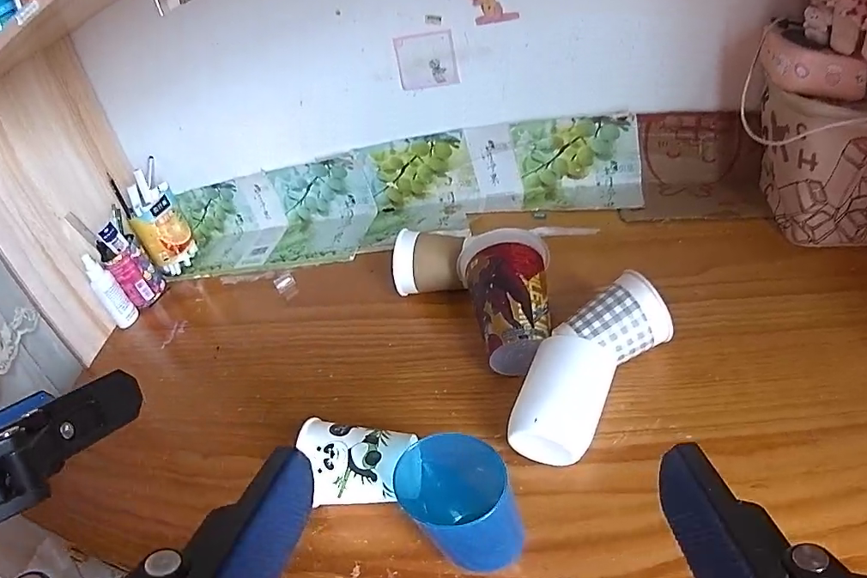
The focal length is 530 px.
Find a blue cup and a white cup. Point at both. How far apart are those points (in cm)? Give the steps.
Blue cup: pixel (454, 490), depth ~ 33.6 cm
White cup: pixel (564, 393), depth ~ 38.1 cm
Difference across the image ~ 9.7 cm
Depth difference = 38.1 - 33.6 = 4.5 cm
Distance = sqrt(difference across the image**2 + depth difference**2) = sqrt(9.7**2 + 4.5**2) = 10.7 cm
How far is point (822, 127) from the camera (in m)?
0.401
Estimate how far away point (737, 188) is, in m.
0.604
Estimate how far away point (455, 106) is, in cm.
61.5
